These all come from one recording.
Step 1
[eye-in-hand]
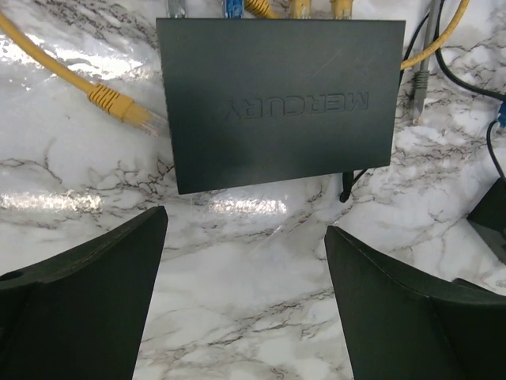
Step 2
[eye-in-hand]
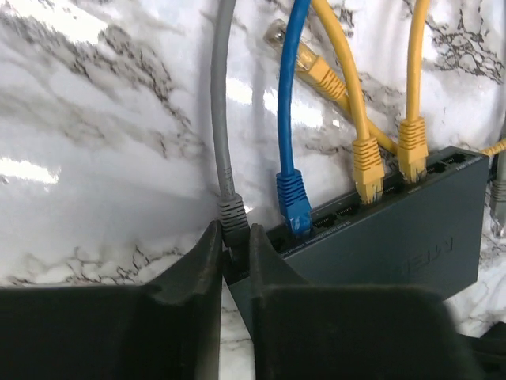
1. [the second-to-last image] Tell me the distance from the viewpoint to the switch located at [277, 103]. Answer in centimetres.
19 centimetres
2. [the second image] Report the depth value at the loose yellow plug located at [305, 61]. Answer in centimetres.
13 centimetres
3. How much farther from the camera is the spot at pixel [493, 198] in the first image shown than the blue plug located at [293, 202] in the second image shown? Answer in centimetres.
16 centimetres
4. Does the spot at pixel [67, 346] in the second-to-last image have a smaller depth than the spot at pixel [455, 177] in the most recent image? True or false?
True
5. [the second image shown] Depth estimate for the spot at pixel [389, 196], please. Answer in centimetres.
17 centimetres
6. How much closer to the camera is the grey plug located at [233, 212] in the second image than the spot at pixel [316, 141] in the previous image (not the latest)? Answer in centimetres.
7 centimetres
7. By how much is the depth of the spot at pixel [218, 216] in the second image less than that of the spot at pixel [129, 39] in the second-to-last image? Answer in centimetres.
3 centimetres
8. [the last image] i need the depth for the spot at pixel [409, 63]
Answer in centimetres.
15 centimetres
